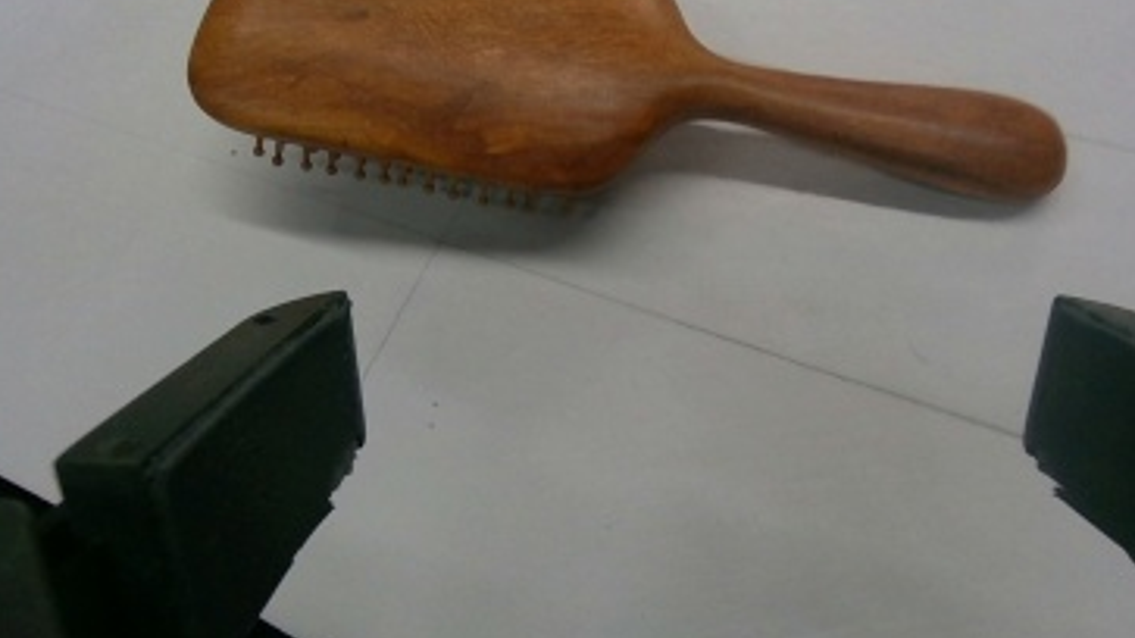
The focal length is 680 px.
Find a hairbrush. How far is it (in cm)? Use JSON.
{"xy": [483, 54], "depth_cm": 17.8}
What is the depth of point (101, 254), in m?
0.221
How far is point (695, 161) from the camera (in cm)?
21.0
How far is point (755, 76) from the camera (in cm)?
18.6
